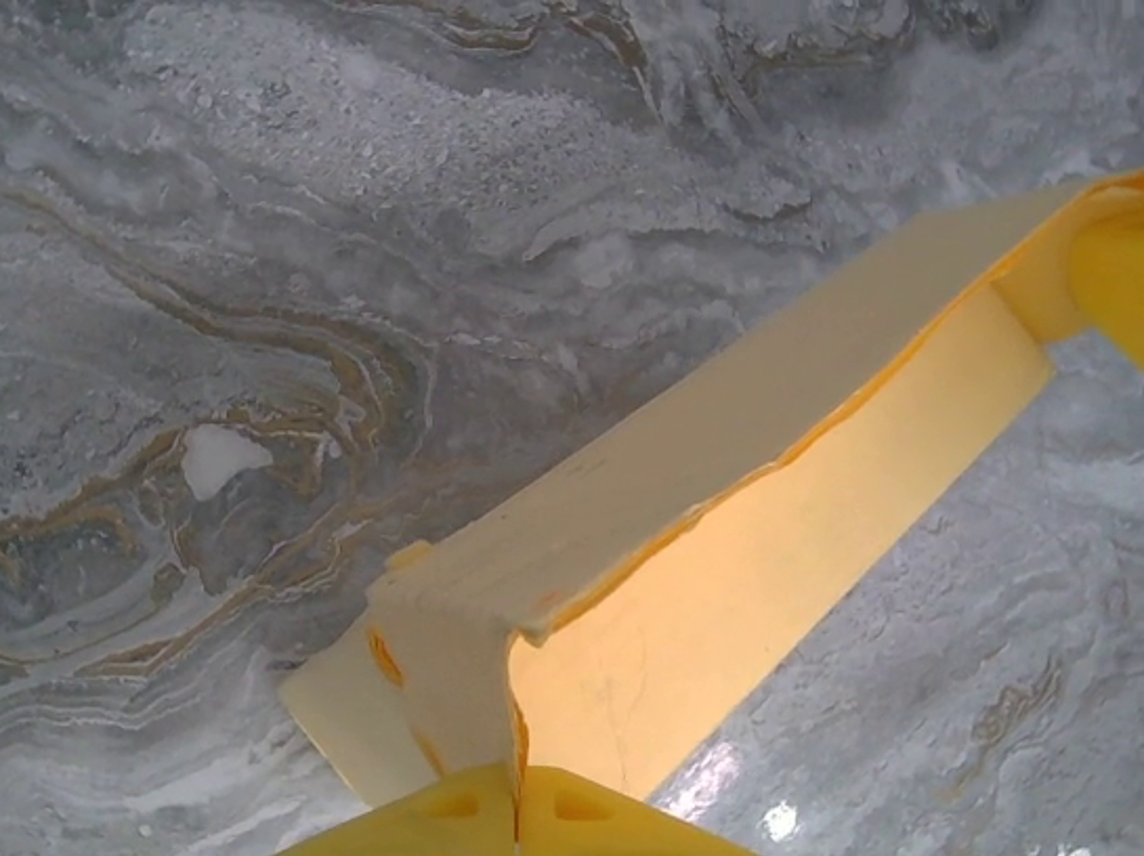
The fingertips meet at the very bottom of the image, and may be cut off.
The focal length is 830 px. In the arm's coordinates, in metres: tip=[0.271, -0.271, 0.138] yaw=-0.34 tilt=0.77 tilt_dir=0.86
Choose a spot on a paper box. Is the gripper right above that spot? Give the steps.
Paper box: at (746, 546)
Going straight down, the gripper lands at: (353, 765)
Error right in the picture ≈ 0.046 m
Error up in the picture ≈ 0.038 m
Picture right, in the arm's axes = (cos(yaw), sin(yaw)) = (cos(-0.34), sin(-0.34)) = (0.943, -0.333)
Picture up, in the arm's axes = (-sin(yaw), cos(yaw)) = (0.333, 0.943)
Move = error right × picture right + error up × picture up = 0.046 × (0.943, -0.333) + 0.038 × (0.333, 0.943) = (0.056, 0.021) m
Target = tip + move = (0.271, -0.271) + (0.056, 0.021) = (0.327, -0.250) m
Distance to move = √(0.056² + 0.021²) = 0.060 m
Lined up (within 0.02 m)? 0.060 ≥ 0.02, so no
